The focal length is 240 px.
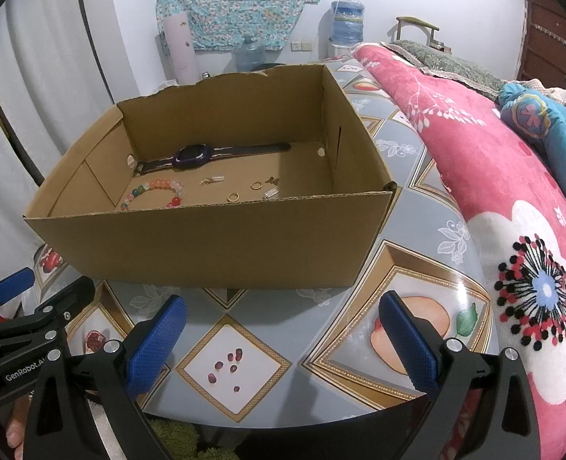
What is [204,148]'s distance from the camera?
0.302 meters

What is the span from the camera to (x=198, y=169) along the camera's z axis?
0.296m

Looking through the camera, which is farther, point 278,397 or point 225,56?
point 225,56

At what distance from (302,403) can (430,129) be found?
401mm

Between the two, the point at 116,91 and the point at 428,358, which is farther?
the point at 116,91

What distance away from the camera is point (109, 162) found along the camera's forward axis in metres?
0.253

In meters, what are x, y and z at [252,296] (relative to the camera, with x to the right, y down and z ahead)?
(-0.025, 0.055, 0.192)

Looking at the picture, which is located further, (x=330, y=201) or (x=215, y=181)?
(x=215, y=181)

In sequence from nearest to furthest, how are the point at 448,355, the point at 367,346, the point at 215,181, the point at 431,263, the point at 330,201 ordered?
the point at 448,355 → the point at 330,201 → the point at 367,346 → the point at 431,263 → the point at 215,181

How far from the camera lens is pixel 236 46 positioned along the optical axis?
1521mm

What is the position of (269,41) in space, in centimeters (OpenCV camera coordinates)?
(-10.4, -153.5, 150.3)

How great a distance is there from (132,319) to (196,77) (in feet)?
6.822

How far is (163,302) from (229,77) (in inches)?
10.18

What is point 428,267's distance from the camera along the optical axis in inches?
7.17

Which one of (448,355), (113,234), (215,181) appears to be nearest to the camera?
(448,355)

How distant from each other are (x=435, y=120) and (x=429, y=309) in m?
0.319

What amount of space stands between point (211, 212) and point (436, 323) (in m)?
0.183

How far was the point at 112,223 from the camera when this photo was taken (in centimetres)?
11.6

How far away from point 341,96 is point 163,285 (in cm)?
23.0

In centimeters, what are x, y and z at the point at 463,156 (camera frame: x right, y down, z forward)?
(24.8, -10.1, 24.7)

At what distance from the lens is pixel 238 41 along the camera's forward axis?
150.6cm

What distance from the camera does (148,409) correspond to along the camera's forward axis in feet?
0.440

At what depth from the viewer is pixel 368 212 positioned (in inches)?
4.36
